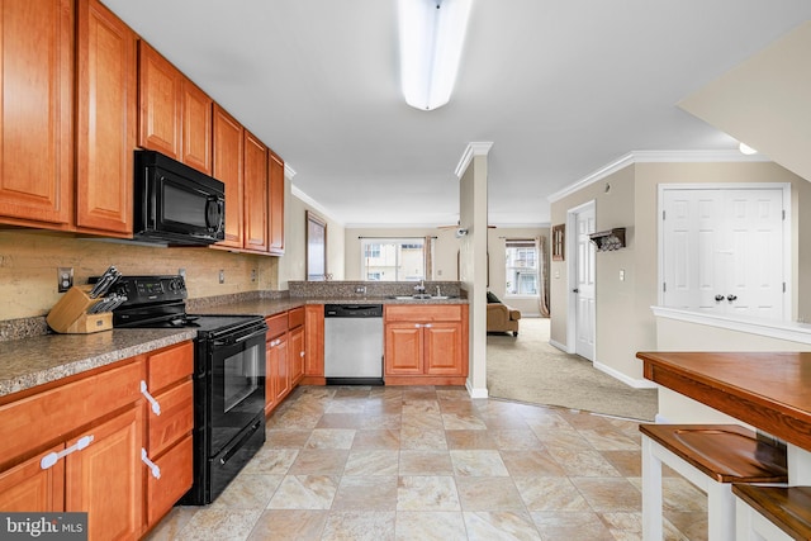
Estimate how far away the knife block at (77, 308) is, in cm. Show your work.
Endpoints: (46, 315), (112, 315)
Real span ≈ 29.6 cm
Span in pixels = 112 − 46 = 66 px
Focal length ≈ 380 px
Distance = focal length × real span ÷ span in pixels = 380 × 29.6 ÷ 66 = 170.4 cm
